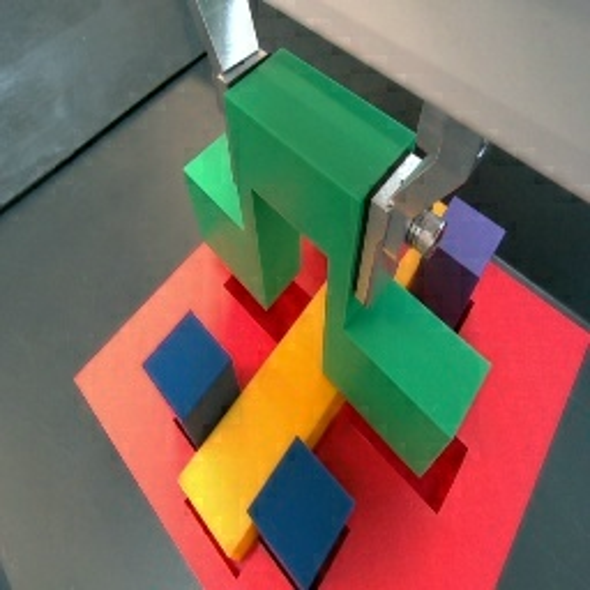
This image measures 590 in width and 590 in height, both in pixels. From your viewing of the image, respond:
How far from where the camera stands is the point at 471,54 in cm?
6.5

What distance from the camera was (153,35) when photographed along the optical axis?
42.2 centimetres

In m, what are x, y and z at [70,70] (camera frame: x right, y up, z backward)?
(-0.233, 0.180, -0.380)

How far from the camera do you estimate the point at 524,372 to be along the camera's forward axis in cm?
21.3

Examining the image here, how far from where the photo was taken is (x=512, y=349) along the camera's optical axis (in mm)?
219

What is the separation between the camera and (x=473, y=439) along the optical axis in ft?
0.650

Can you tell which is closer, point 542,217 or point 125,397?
point 125,397

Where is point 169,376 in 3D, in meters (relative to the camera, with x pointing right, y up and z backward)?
(-0.054, -0.028, -0.163)

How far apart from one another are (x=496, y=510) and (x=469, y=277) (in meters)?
0.091

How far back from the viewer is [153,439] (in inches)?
8.08

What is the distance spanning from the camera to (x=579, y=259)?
268 mm

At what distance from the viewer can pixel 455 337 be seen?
0.475ft

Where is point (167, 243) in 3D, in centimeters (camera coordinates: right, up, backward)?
(-11.2, 3.6, -33.3)

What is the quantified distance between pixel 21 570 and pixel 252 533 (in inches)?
6.64

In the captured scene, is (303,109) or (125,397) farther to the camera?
(125,397)

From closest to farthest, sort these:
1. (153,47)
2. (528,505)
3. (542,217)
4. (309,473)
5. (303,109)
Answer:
(303,109) → (309,473) → (528,505) → (542,217) → (153,47)

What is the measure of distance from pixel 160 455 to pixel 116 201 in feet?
0.754

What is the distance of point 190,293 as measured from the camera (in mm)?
245

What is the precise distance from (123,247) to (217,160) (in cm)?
18.1

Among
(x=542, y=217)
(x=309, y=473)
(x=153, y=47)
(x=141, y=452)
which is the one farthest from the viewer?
(x=153, y=47)

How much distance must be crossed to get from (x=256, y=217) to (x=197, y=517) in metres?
0.123

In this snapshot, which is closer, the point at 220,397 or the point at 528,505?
the point at 220,397

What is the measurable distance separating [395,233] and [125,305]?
263 mm
